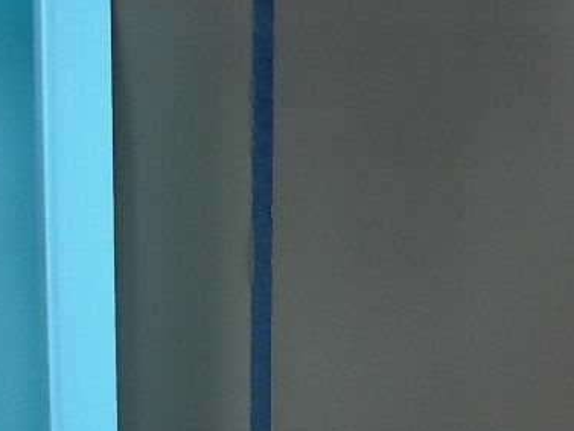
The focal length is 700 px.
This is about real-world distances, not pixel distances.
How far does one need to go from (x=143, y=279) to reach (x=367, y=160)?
127mm

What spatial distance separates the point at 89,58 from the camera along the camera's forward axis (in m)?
0.30

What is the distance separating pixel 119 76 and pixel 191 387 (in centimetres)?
16.0

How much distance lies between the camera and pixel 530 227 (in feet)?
1.12

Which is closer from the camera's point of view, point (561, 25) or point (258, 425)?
point (561, 25)

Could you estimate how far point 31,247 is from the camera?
0.35 meters

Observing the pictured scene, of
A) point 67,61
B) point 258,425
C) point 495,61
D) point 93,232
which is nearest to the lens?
point 67,61

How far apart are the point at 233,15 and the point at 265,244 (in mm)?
114

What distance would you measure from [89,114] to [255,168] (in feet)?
0.28

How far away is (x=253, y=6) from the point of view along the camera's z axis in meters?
0.34

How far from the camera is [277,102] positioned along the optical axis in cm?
34.4

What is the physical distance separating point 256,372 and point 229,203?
0.09m

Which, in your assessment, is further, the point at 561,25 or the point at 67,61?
the point at 561,25

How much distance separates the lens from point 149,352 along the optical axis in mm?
360

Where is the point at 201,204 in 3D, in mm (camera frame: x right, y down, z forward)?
(-42, -5, 351)

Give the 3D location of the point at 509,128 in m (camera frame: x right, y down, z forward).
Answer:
(0.108, -0.042, 0.338)

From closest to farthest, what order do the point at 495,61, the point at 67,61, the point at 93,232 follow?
the point at 67,61 → the point at 93,232 → the point at 495,61

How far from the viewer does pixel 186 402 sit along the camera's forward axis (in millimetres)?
362

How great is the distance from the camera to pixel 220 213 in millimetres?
351

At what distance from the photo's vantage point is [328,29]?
13.33 inches

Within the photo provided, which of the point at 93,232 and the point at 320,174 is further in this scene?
the point at 320,174

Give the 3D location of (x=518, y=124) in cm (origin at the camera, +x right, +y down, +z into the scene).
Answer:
(11.2, -4.4, 33.8)

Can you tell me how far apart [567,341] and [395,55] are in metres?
0.16
